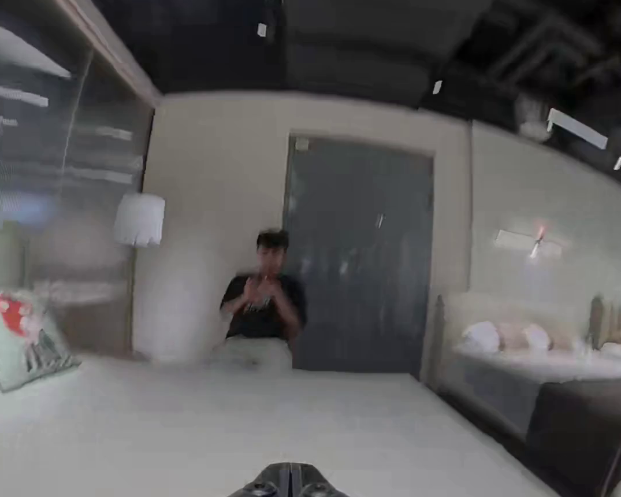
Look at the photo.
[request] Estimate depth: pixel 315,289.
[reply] In camera coordinates, pixel 315,289 has a depth of 2.965 m.
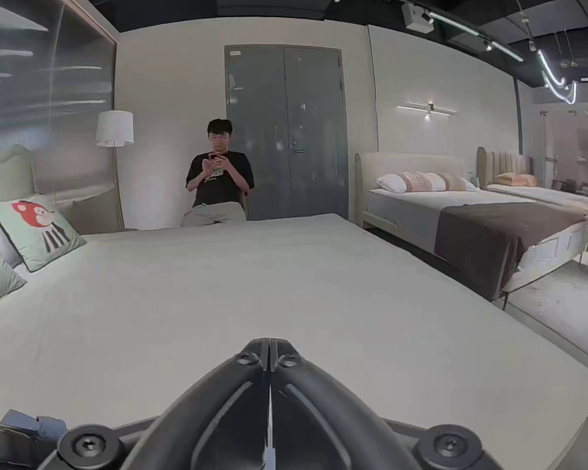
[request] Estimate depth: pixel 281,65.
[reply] In camera coordinates, pixel 281,65 has a depth of 2.643 m.
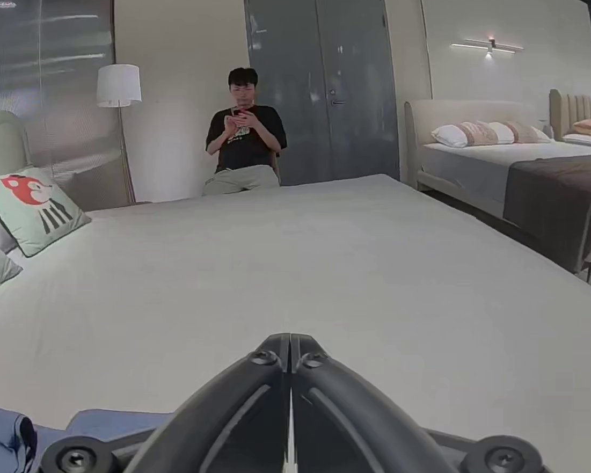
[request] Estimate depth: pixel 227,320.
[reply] In camera coordinates, pixel 227,320 has a depth of 0.499 m.
